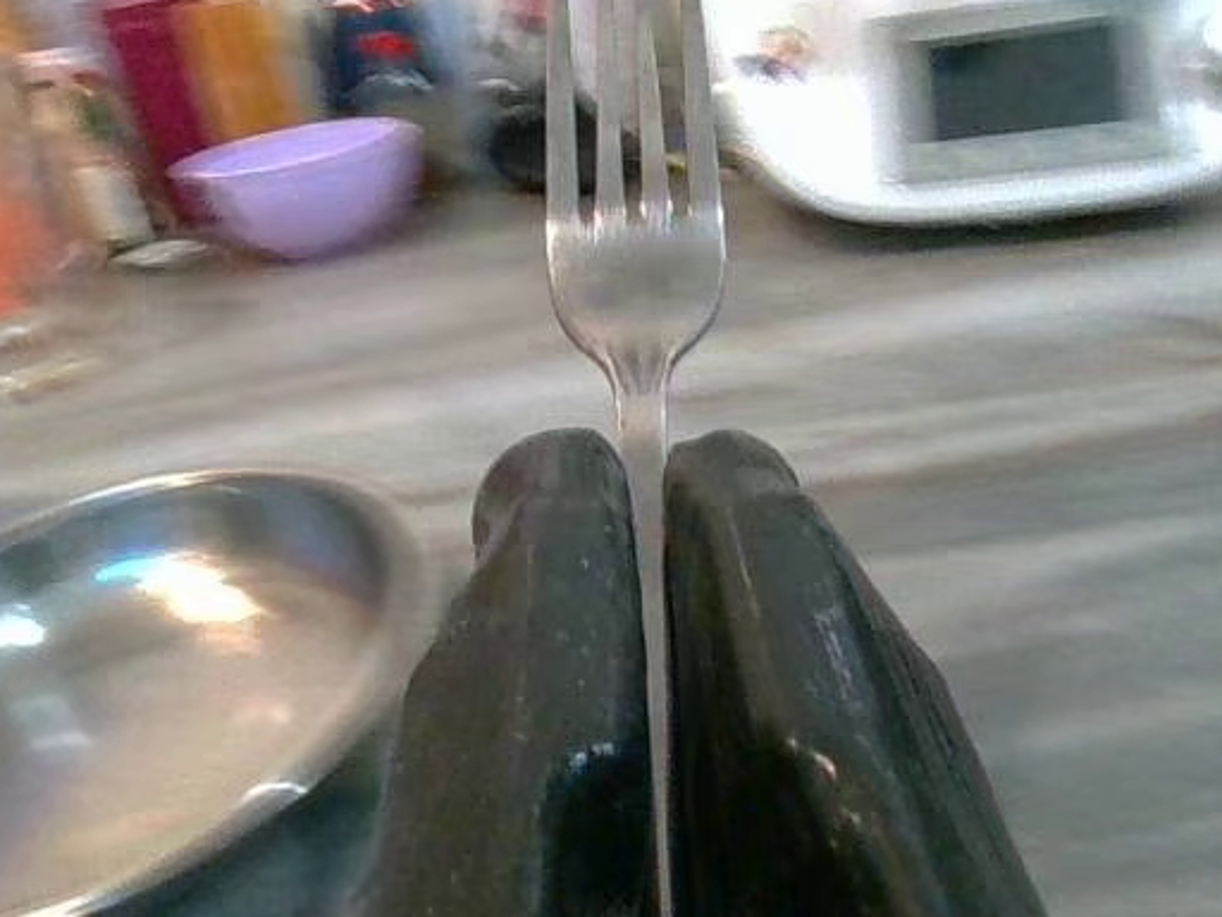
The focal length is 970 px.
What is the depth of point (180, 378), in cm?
43.7
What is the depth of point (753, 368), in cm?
34.8
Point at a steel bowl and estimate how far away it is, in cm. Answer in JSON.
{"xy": [70, 645], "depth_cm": 24.2}
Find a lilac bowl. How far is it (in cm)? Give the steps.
Location: (304, 192)
Endpoints: (214, 214), (420, 162)
Size in the image = √((420 − 214)² + (214 − 162)²) = 212 px
True size ≈ 13.1 cm
Distance = focal length × true size / size in the image = 970 × 13.1 / 212 = 59.9 cm
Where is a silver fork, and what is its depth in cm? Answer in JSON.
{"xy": [638, 278], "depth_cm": 12.1}
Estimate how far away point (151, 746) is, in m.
0.211
